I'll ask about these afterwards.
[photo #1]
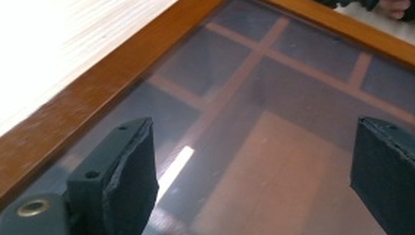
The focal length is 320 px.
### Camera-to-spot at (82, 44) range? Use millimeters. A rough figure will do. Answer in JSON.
{"result_mm": 272}

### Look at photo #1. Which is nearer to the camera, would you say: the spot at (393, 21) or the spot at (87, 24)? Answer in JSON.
{"result": "spot at (87, 24)"}

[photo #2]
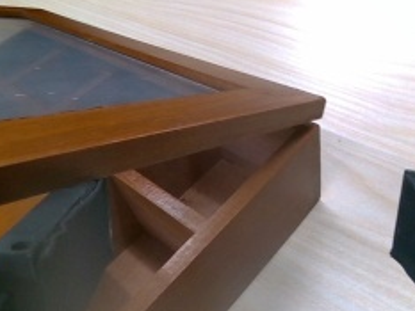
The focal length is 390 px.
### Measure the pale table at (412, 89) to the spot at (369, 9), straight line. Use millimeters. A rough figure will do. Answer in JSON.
{"result_mm": 109}

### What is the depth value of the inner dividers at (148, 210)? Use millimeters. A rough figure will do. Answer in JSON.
{"result_mm": 177}

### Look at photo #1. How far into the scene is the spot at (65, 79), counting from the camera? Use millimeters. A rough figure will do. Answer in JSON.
{"result_mm": 247}

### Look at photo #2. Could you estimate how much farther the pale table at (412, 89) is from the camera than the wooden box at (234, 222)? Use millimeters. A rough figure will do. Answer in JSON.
{"result_mm": 98}

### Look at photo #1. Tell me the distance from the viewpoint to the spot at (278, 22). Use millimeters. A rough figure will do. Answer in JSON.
{"result_mm": 249}

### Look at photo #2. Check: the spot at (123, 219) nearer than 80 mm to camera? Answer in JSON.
{"result": false}

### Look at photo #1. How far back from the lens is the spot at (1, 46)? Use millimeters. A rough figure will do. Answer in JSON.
{"result_mm": 261}

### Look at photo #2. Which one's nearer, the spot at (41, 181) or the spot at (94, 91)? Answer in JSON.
{"result": "spot at (41, 181)"}

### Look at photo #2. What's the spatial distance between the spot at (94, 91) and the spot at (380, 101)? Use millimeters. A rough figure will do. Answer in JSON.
{"result_mm": 173}

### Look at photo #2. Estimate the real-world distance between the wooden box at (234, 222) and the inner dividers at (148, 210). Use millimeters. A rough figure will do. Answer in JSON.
{"result_mm": 49}

